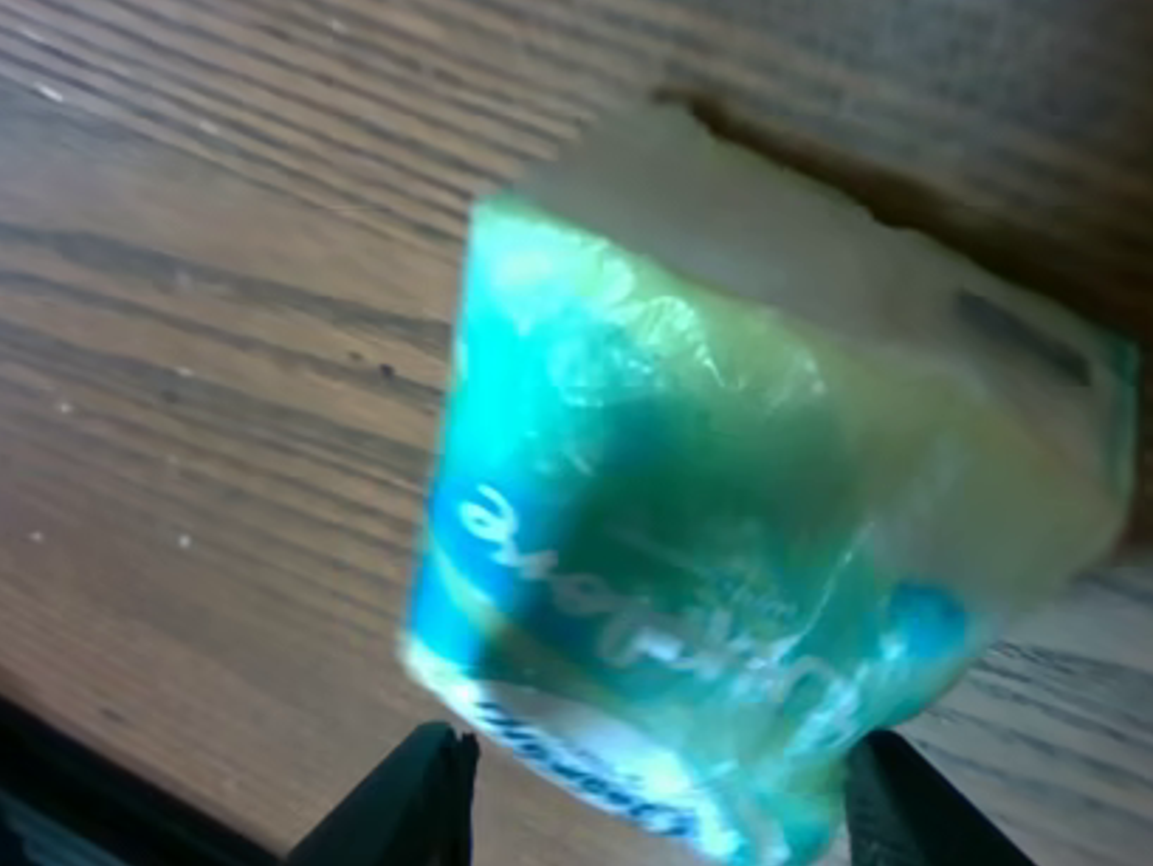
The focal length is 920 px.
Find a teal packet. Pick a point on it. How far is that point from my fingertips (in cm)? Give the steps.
Where the fingertips would meet: at (683, 774), depth ≈ 9.5 cm
Teal packet: at (785, 469), depth ≈ 6.2 cm
Forward = object depth − fingertip depth = 6.2 − 9.5 = -3.3 cm
Right of the fingertips ≈ 0.7 cm
Down from the fingertips ≈ -3.3 cm
Total distance = √(forward² + right² + down²) = √((-3.3)² + 0.7² + (-3.3)²) = 4.7 cm
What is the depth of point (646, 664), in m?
0.073
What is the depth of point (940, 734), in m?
0.114
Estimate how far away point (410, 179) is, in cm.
10.1
